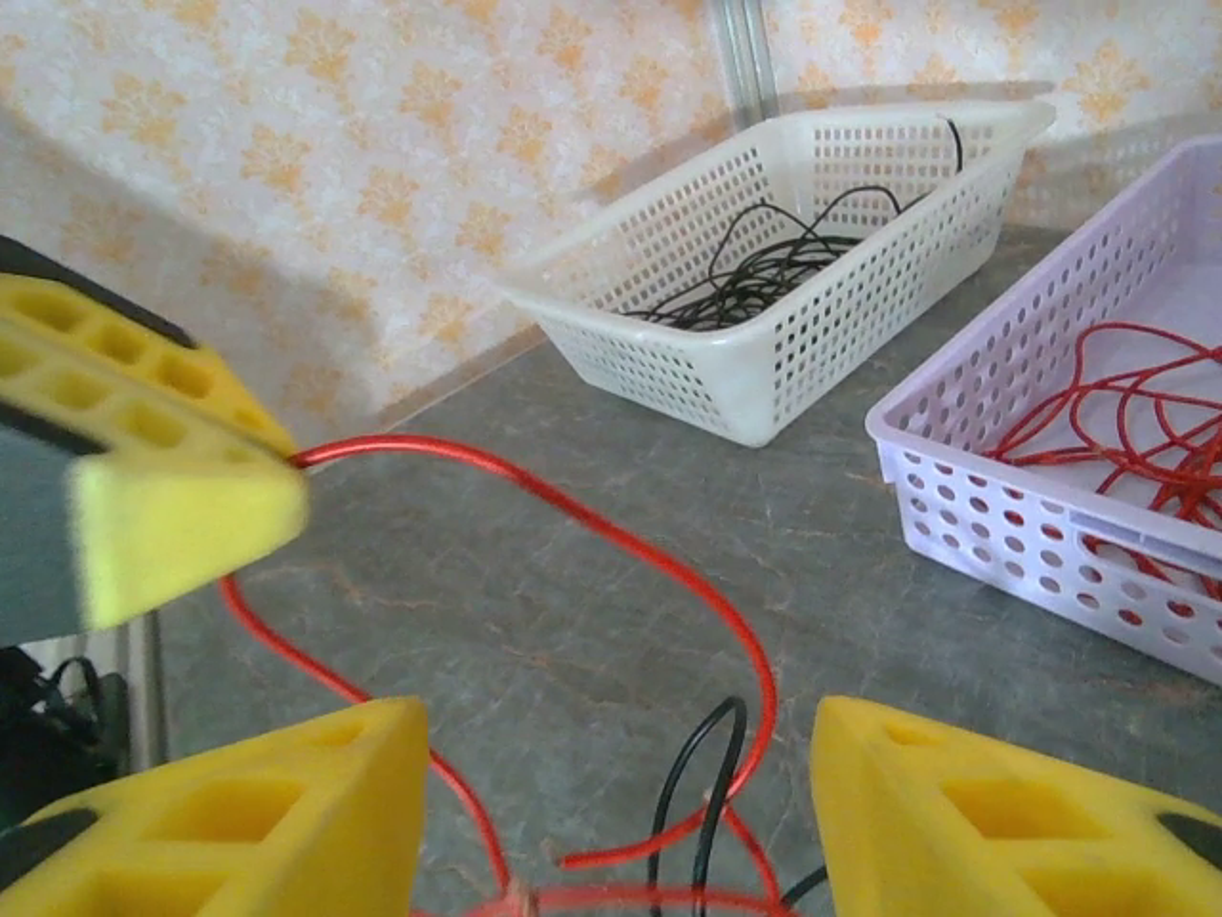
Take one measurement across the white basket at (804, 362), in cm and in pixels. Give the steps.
Real size ≈ 36.7 cm
Opposite edges: (590, 384), (1049, 106)
Size in the image = √((1049 - 590)² + (384 - 106)²) = 537 px
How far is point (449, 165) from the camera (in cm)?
67.6
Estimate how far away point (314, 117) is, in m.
0.607
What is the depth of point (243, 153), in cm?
59.1
